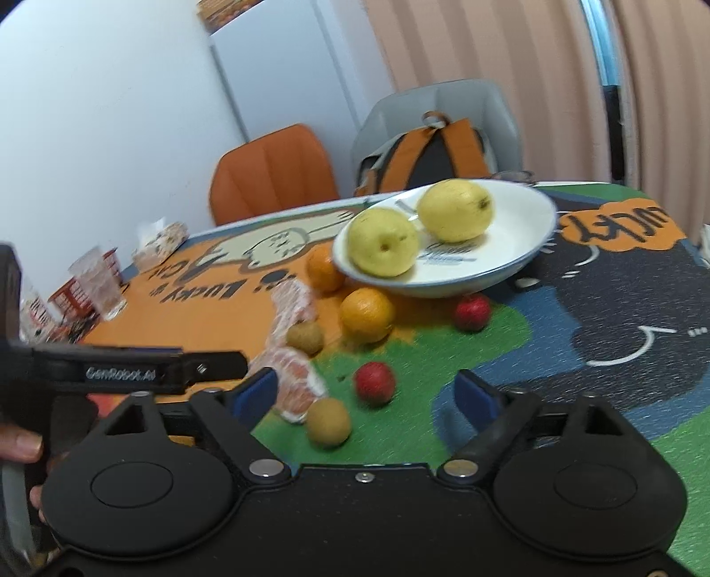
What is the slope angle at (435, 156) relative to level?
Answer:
Around 35°
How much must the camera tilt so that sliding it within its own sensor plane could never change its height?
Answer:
Around 59°
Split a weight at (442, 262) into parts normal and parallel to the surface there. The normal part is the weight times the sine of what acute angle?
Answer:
Around 89°
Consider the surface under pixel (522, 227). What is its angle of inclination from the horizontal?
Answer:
Around 39°
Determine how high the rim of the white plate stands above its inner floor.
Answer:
Around 3.4 centimeters
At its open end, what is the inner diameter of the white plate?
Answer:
Around 19.0 centimeters
